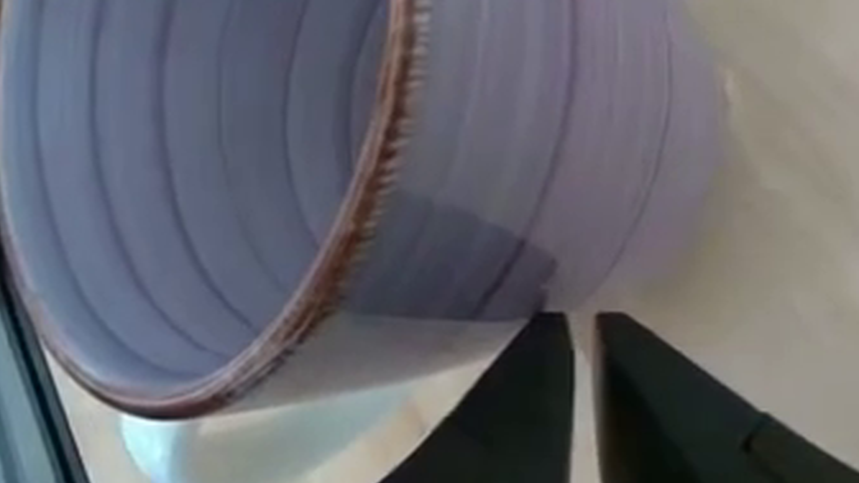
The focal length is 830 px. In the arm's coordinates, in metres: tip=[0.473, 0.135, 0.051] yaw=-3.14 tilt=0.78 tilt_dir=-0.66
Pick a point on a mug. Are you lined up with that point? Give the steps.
Mug: pixel (448, 90)
Going straight down, the gripper lands at: (761, 323)
Error right in the picture: about 0.003 m
Error up in the picture: about 0.027 m
Picture right, in the arm's axes = (cos(yaw), sin(yaw)) = (cos(-3.14), sin(-3.14)) = (-1.000, -0.002)
Picture up, in the arm's axes = (-sin(yaw), cos(yaw)) = (0.002, -1.000)
Move = error right * picture right + error up * picture up = 0.003 * (-1.000, -0.002) + 0.027 * (0.002, -1.000) = (-0.003, -0.027) m
New position = tip + move = (0.473, 0.135) + (-0.003, -0.027) = (0.470, 0.108) m
Distance to move = sqrt((-0.003)^2 + (-0.027)^2) = 0.027 m
Lined up (within 0.02 m)? 0.027 >= 0.02, so no
